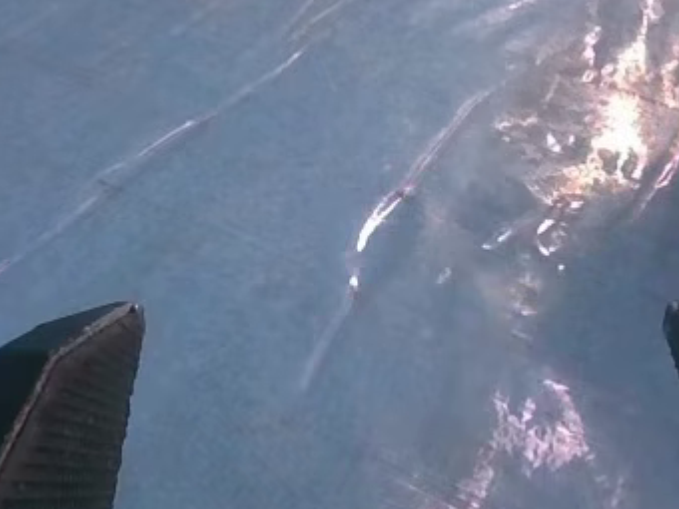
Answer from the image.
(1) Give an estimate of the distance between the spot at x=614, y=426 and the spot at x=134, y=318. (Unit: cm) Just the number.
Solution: 11.4
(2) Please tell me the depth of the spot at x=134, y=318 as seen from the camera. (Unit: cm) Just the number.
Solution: 9.9
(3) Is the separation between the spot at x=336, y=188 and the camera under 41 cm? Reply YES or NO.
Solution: YES
